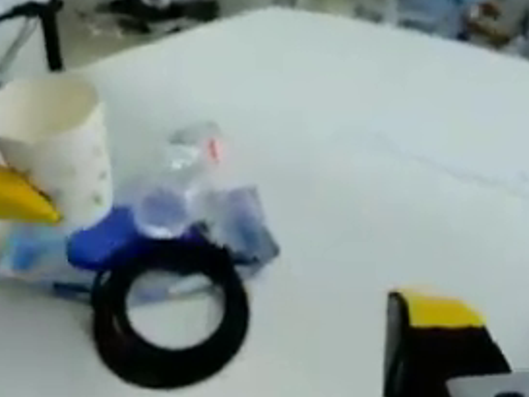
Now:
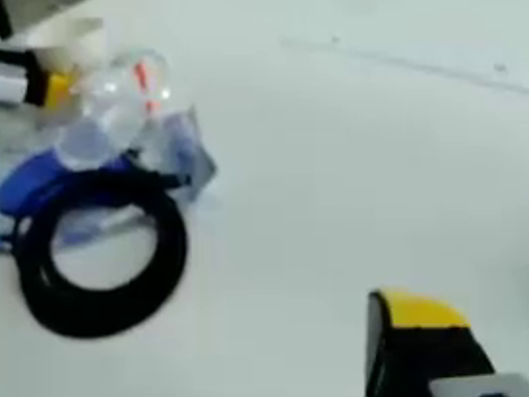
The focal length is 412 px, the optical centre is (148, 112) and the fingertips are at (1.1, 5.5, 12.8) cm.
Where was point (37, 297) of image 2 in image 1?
[110, 346]
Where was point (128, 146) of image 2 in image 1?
[200, 219]
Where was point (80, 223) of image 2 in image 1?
[153, 284]
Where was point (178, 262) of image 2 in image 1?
[239, 332]
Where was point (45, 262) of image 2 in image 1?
[119, 315]
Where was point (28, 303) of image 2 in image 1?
[100, 351]
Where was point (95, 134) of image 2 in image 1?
[172, 206]
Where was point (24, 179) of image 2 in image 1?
[100, 235]
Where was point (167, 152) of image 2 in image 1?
[234, 228]
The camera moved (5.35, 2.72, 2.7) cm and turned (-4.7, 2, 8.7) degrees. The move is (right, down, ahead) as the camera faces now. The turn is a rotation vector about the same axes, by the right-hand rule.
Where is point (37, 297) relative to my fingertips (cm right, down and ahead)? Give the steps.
In image 1: (110, 346)
Lens distortion: too large to triangulate
Depth ≈ 21.1 cm
Right of the camera ≈ -6.3 cm
Down from the camera ≈ 10.5 cm
From the fingertips = (right, down, depth) - fingertips = (-6.3, 10.5, 21.1) - (1.1, 5.5, 12.8) = (-7.4, 5.0, 8.3) cm
Between the fingers? no
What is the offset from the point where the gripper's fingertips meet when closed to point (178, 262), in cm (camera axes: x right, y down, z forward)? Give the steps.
In image 1: (239, 332)
Lens distortion: too large to triangulate
Depth ≈ 21.5 cm
Right of the camera ≈ 1.6 cm
Down from the camera ≈ 8.2 cm
From the fingertips = (right, down, depth) - fingertips = (1.6, 8.2, 21.5) - (1.1, 5.5, 12.8) = (0.5, 2.7, 8.7) cm
Between the fingers? no
